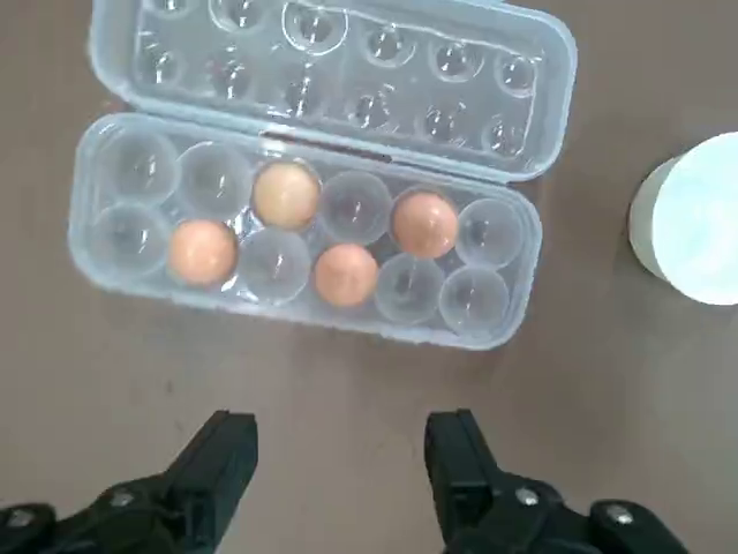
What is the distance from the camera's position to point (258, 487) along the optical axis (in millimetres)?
356

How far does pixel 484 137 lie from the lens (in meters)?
0.305

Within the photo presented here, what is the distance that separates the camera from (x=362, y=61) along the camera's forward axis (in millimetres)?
294

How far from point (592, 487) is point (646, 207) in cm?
24.0

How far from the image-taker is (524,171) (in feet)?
0.968

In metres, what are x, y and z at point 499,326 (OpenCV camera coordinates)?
(0.088, 0.031, 0.310)

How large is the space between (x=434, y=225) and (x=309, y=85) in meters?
0.124

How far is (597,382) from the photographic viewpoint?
0.362 metres

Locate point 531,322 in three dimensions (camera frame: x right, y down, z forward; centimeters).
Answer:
(12.4, 3.2, 34.7)

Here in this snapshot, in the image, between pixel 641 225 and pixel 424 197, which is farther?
pixel 641 225

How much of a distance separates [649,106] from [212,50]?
309 millimetres

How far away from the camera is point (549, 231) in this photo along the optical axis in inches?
13.19

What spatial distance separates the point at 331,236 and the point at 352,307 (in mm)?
51

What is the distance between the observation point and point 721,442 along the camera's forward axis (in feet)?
1.256

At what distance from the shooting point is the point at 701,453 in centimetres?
38.3

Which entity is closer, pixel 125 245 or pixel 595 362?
pixel 125 245

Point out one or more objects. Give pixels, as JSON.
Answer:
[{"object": "clear carton", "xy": [307, 232]}]

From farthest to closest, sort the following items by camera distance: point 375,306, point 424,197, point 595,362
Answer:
point 595,362
point 375,306
point 424,197
